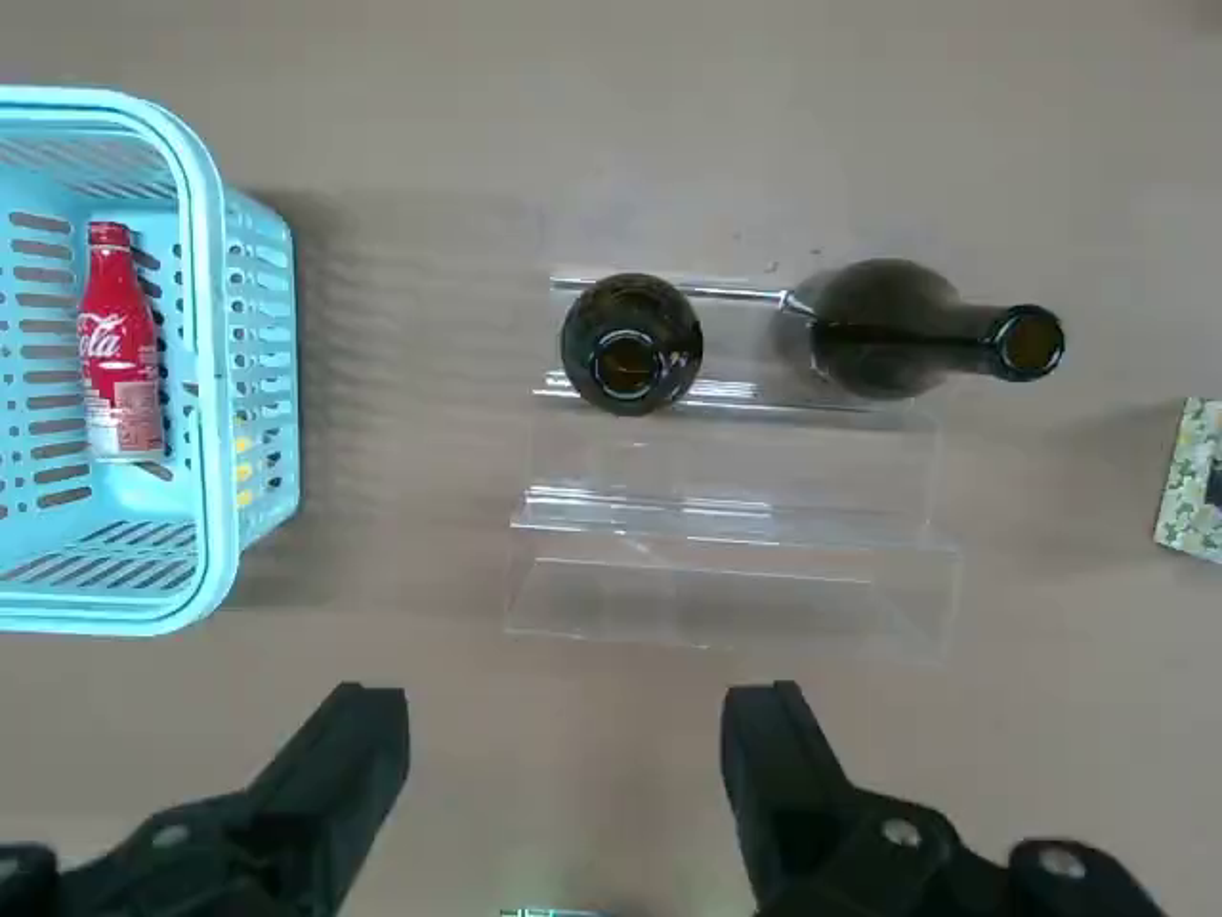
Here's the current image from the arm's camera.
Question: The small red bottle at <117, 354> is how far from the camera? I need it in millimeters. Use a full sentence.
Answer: The small red bottle at <117, 354> lies at roughly 561 millimeters from the camera.

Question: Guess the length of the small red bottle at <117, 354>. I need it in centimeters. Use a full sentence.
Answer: The object referred to as the small red bottle at <117, 354> is roughly 18.2 centimeters long.

